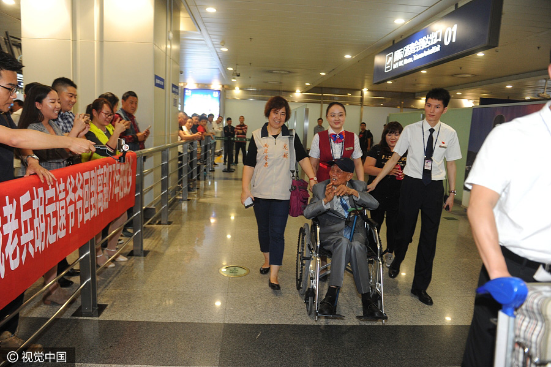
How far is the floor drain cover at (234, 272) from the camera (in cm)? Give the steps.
Edges: (218, 271), (249, 271)
True size: about 29.5 cm
Apparent size = 249 - 218 = 31 px
Focal length: about 410 px
Depth = focal length * true size / apparent size = 410 * 29.5 / 31 = 390.2 cm
